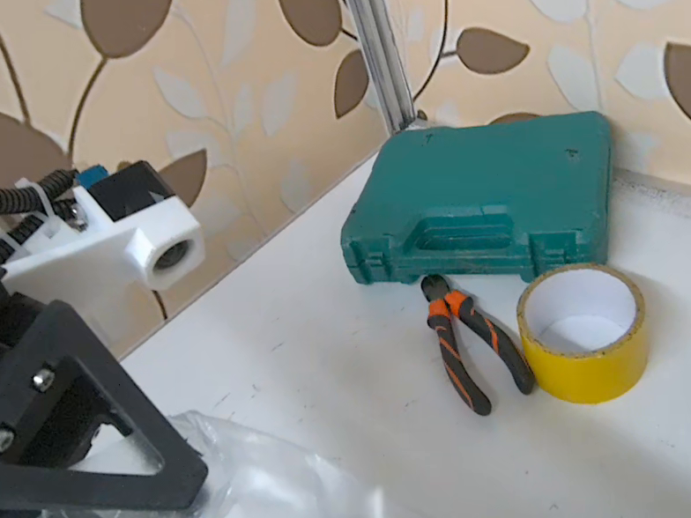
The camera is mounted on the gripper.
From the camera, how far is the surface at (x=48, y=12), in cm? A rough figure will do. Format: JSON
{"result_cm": 57}

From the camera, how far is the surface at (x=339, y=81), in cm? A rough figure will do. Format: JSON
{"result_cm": 79}

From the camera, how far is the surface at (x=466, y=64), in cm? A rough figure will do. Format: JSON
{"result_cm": 71}

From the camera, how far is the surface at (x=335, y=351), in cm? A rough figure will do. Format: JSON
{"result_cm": 54}

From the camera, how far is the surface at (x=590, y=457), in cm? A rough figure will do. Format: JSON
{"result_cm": 39}

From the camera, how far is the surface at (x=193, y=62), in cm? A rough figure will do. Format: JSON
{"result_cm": 67}

